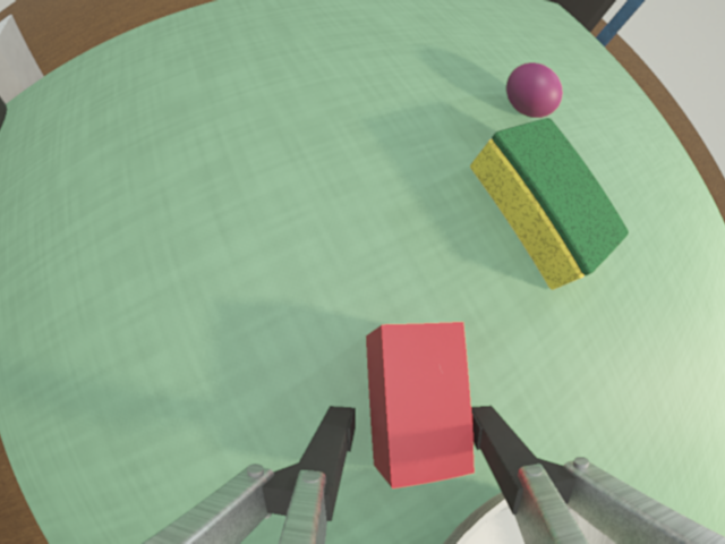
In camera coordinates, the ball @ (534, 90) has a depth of 17.4 centimetres.
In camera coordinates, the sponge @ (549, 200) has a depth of 14.0 centimetres.
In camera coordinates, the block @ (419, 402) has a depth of 10.4 centimetres.
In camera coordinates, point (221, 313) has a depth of 13.2 centimetres.
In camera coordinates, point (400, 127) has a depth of 18.0 centimetres.
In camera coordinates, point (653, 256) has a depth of 19.4 centimetres.
